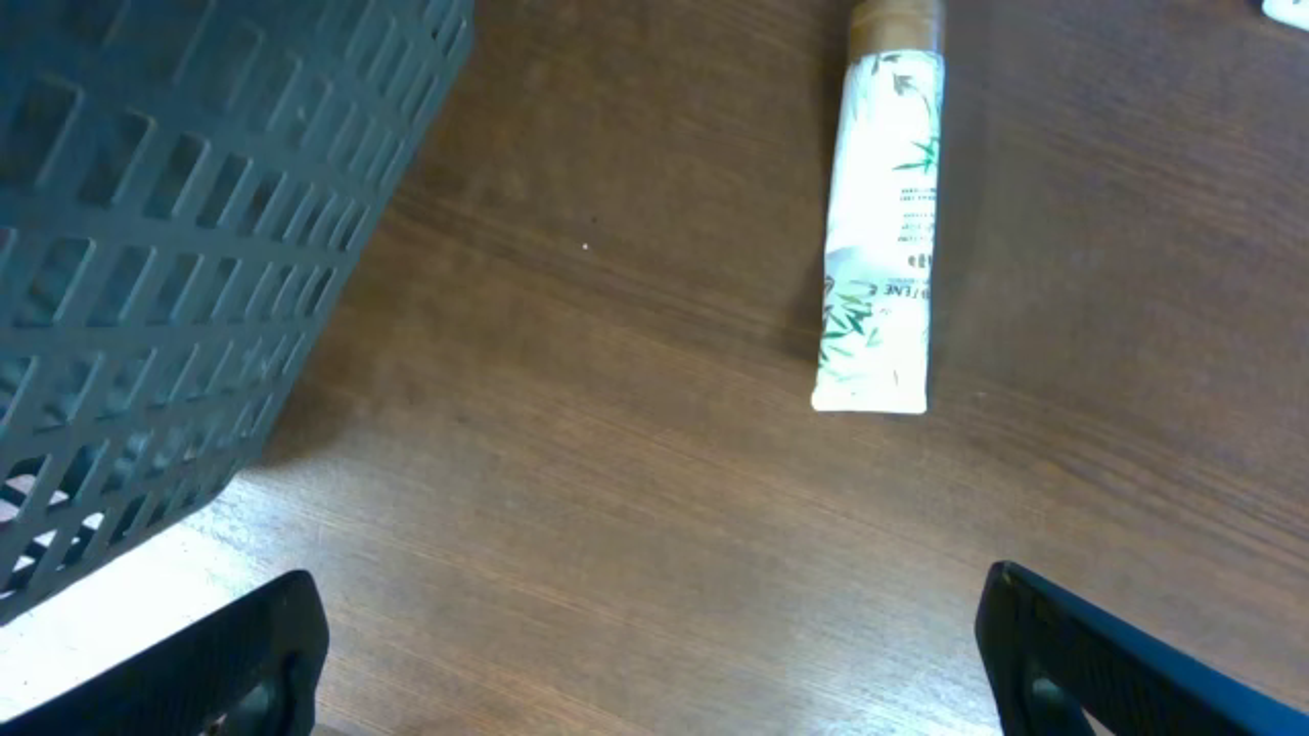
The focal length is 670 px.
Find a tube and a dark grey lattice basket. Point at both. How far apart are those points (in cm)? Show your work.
Tube: at (888, 140), depth ≈ 32.9 cm
Dark grey lattice basket: at (215, 121), depth ≈ 19.9 cm
Difference in the image plane ≈ 25.2 cm
Depth difference = 32.9 - 19.9 = 13.0 cm
Straight-line distance = sqrt(difference in the image plane^2 + depth difference^2) = sqrt(25.2^2 + 13.0^2) = 28.4 cm
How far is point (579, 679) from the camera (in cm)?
38.8
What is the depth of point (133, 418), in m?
0.237
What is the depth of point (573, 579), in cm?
38.5
